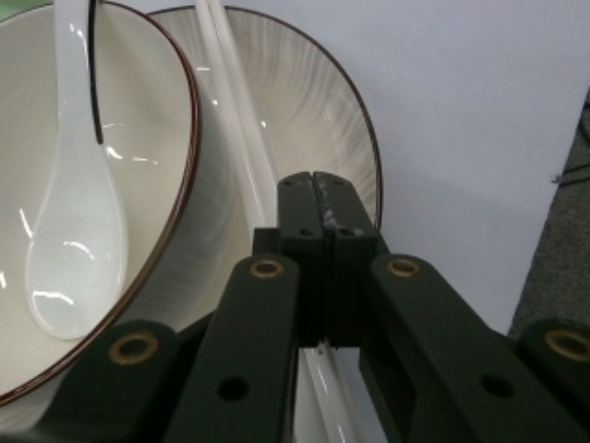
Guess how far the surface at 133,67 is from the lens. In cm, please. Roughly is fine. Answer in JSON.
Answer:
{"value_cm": 13}
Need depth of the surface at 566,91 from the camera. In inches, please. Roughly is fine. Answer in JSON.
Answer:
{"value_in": 6}
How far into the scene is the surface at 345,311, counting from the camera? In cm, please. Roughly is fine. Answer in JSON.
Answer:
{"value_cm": 9}
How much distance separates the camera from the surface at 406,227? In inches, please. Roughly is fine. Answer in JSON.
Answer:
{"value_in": 6}
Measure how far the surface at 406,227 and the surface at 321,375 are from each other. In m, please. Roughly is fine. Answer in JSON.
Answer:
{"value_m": 0.07}
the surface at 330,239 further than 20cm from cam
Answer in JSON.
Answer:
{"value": false}
